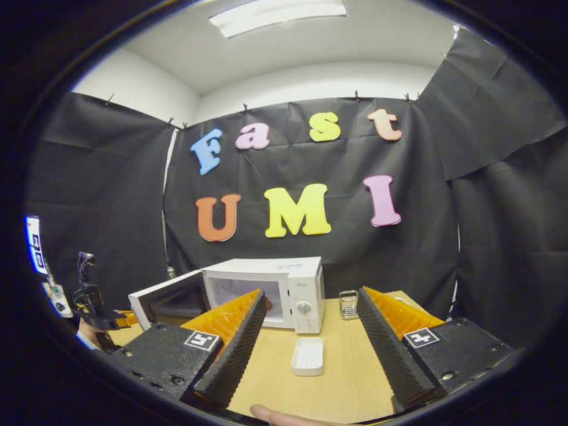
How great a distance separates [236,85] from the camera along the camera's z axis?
1719mm

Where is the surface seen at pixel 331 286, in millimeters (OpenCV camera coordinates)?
(243, 442, 919)

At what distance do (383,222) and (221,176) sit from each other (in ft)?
3.263

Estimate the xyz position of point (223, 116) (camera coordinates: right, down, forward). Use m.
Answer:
(-0.473, -0.820, 1.216)

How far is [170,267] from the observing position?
102.7 cm

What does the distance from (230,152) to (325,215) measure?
0.751 meters

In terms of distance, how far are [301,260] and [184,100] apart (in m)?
2.334

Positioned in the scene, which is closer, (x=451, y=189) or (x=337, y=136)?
(x=451, y=189)

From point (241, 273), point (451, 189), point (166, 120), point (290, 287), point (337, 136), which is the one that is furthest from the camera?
point (166, 120)

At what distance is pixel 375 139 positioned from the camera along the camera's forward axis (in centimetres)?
96.1

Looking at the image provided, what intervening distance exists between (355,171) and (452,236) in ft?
2.301

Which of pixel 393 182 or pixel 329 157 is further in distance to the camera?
pixel 329 157

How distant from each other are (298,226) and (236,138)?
78.1 centimetres

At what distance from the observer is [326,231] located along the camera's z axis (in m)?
0.970

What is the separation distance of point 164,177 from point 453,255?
1.908 meters

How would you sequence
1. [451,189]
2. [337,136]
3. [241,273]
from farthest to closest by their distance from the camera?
1. [337,136]
2. [451,189]
3. [241,273]

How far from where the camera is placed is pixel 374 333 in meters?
0.089

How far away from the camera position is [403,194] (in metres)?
0.868

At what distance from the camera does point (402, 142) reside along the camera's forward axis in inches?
35.37

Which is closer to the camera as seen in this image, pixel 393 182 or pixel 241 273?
pixel 241 273

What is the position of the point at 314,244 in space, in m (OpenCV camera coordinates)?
(0.159, 0.190, 0.978)

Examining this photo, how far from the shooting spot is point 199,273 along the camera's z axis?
2.052 ft

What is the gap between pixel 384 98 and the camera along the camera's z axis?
98.5 centimetres
